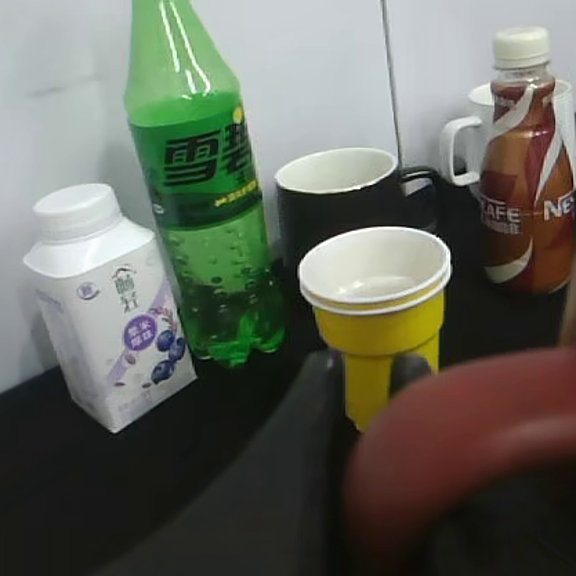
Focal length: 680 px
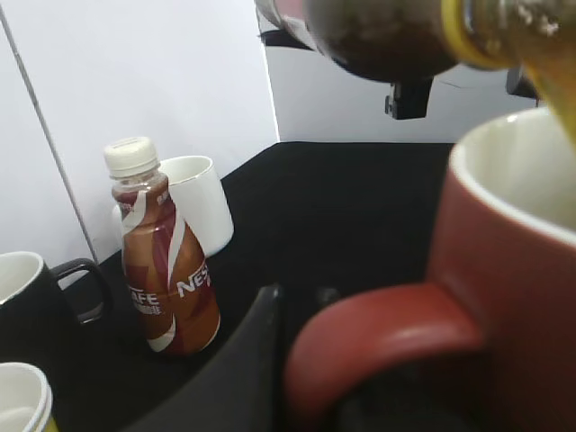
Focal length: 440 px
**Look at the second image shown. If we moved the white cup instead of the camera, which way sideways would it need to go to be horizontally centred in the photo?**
right

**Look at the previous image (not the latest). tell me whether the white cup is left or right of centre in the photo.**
right

